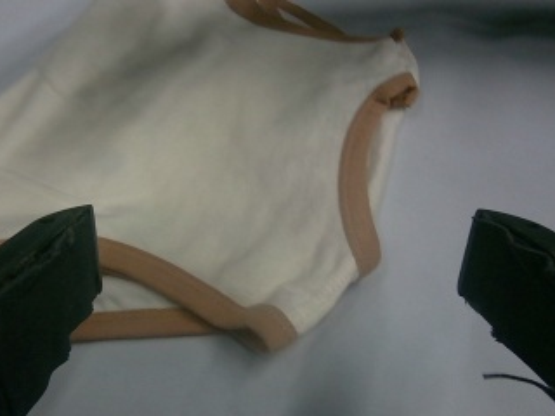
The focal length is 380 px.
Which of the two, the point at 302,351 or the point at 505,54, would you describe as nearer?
the point at 302,351

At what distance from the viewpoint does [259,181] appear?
182mm

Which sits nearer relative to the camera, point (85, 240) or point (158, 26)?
point (85, 240)

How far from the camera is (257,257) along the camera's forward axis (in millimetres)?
158

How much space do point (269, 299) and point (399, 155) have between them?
104 mm

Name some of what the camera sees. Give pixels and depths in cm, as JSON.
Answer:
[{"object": "garment", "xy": [181, 156], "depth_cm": 18.9}]

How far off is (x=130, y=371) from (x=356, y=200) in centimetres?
11.8

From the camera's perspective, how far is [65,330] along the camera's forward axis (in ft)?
0.224

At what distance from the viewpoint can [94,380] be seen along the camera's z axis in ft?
0.410

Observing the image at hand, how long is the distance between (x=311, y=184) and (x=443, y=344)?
8.6cm

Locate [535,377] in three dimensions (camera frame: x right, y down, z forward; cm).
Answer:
(8.9, 5.9, 13.8)

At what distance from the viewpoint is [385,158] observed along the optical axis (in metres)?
0.196

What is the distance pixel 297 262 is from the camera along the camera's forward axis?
0.158 m

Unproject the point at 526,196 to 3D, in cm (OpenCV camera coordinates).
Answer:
(11.6, -0.5, 18.6)

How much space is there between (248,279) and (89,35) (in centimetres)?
21.8

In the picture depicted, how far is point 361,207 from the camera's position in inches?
6.94

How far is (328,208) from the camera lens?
175 millimetres

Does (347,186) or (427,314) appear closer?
(427,314)
